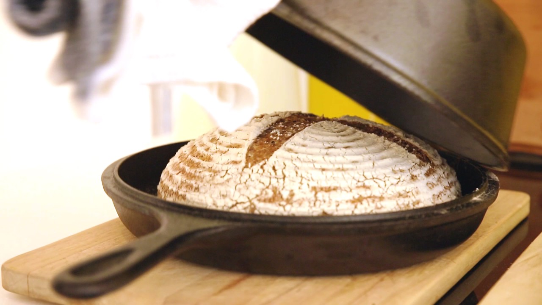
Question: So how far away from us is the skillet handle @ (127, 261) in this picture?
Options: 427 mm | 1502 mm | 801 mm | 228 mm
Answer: 427 mm

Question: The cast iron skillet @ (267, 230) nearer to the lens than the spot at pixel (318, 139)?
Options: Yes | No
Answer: Yes

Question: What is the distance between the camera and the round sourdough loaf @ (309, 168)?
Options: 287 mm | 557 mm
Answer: 557 mm

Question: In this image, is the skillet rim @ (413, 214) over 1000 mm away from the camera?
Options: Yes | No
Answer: No

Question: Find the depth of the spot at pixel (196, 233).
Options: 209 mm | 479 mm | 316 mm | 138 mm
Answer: 479 mm

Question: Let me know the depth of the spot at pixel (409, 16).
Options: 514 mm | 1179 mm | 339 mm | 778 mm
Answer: 514 mm

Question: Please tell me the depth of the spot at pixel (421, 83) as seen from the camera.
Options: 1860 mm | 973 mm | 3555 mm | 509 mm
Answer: 509 mm

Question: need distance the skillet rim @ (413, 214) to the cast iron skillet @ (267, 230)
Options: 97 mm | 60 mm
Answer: 97 mm

